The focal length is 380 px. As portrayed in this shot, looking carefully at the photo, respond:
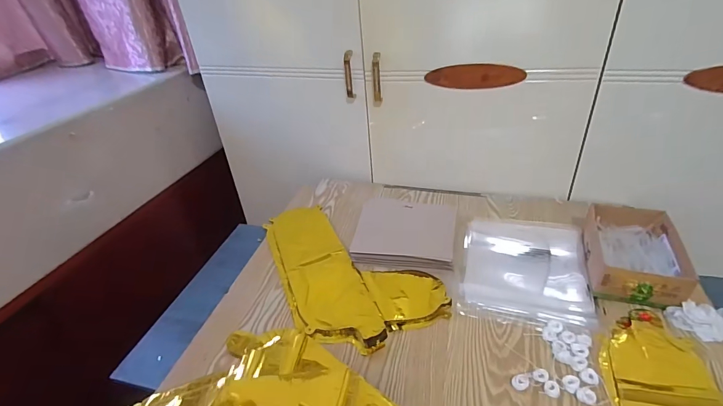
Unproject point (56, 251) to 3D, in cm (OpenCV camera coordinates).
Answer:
(-75.6, 12.0, 94.3)

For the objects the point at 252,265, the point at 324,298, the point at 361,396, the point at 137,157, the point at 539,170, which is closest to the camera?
the point at 361,396

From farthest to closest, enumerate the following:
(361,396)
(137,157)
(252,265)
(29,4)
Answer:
1. (29,4)
2. (137,157)
3. (252,265)
4. (361,396)

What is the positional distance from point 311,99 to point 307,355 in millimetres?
706

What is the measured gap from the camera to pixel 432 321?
62.4 centimetres

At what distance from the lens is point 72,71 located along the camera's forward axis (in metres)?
1.37

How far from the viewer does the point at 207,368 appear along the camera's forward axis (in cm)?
58.3

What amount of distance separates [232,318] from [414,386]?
32.5cm

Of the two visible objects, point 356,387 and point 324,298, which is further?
point 324,298

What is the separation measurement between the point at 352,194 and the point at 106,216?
70.6 centimetres

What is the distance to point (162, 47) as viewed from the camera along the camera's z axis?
118.7 centimetres

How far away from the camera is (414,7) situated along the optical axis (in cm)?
74.5

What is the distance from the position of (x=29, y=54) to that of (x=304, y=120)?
1.14m

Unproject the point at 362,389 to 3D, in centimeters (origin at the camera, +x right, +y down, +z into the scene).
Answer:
(0.1, 25.8, 52.5)

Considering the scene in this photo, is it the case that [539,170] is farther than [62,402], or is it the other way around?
[62,402]

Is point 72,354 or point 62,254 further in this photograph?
point 72,354

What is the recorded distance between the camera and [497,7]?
2.298ft

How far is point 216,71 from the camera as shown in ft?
3.44

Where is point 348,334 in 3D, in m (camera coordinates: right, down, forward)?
(-0.021, 0.213, 0.613)

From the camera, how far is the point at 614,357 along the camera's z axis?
0.55m

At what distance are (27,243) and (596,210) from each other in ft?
4.05

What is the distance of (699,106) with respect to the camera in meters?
0.92

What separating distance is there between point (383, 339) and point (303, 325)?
0.437 ft
